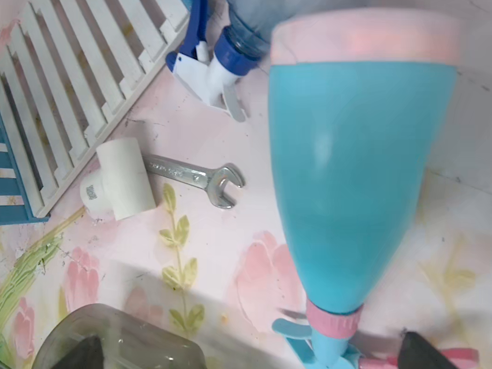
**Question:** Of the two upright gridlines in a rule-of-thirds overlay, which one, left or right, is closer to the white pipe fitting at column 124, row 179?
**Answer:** left

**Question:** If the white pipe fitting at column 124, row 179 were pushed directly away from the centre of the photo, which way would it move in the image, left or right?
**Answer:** left

